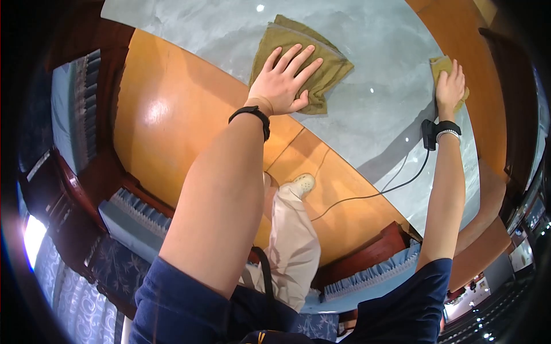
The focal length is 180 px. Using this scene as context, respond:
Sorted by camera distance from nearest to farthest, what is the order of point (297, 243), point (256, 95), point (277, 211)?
point (256, 95) → point (297, 243) → point (277, 211)

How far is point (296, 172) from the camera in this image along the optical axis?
973 millimetres

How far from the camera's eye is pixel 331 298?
1.291 meters

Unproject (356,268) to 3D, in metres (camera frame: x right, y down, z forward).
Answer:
(0.606, 0.806, 1.326)

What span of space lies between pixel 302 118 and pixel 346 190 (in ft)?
2.632

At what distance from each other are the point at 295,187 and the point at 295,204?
10.9 cm

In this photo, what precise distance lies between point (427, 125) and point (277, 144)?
0.678 meters

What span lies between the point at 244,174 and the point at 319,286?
5.656ft

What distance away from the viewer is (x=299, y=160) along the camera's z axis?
3.038 ft

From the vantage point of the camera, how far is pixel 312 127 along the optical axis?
1.163 feet

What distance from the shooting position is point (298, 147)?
34.57 inches

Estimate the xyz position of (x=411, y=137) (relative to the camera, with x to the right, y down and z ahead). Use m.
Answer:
(0.307, -0.099, 0.352)

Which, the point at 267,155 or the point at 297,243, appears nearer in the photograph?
the point at 297,243

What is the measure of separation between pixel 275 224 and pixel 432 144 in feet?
2.413

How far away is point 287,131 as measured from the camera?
0.809 meters

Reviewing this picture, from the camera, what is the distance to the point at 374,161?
400 mm

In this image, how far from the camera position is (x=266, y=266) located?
50.8cm

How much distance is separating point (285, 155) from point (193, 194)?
0.819 metres

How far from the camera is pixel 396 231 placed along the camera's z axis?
1.208 meters

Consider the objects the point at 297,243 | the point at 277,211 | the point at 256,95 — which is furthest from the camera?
the point at 277,211

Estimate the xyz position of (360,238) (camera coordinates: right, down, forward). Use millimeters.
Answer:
(637, 535, 1386)

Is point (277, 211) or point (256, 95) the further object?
point (277, 211)
